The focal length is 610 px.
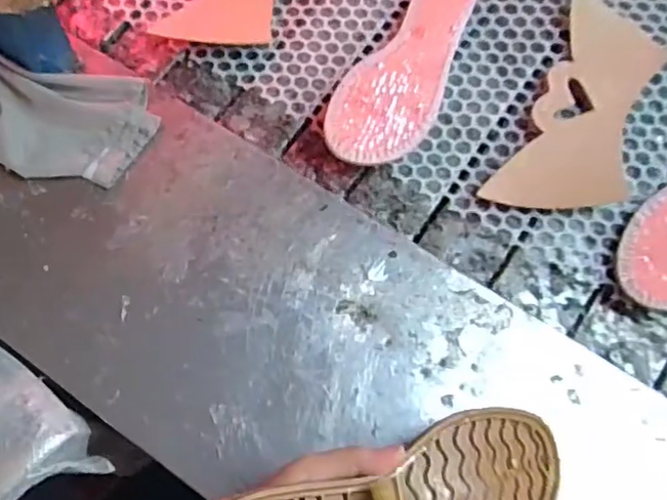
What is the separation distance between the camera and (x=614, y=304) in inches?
19.81

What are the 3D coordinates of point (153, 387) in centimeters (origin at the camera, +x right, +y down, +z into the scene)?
(-12.7, 9.7, 40.9)

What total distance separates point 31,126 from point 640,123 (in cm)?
50.0

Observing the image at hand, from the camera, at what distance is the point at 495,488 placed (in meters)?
0.391

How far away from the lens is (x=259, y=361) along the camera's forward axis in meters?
0.427

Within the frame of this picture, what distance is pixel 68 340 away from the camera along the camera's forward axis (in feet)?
1.354

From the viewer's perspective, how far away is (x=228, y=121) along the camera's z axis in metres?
0.533

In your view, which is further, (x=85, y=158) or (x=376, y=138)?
(x=376, y=138)

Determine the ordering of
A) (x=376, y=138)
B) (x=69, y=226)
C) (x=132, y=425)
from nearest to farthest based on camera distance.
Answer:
(x=132, y=425) → (x=69, y=226) → (x=376, y=138)

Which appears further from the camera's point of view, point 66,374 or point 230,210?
point 230,210

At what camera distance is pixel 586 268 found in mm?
514

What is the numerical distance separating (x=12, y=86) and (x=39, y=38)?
4.3 centimetres

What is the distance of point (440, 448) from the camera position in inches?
15.04

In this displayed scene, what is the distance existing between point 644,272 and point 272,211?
11.03 inches

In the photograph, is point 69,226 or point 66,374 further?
point 69,226

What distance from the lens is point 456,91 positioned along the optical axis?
0.562 meters

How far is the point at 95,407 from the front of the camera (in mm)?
396

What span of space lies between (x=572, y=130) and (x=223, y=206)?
0.951 ft

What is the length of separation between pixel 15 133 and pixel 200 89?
165mm

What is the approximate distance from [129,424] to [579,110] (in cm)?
44.1

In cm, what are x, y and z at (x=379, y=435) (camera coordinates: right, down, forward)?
(2.9, 12.5, 41.7)

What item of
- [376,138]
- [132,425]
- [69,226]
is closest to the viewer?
[132,425]

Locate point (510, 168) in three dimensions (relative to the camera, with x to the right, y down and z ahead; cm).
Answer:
(13.8, -6.4, 53.6)
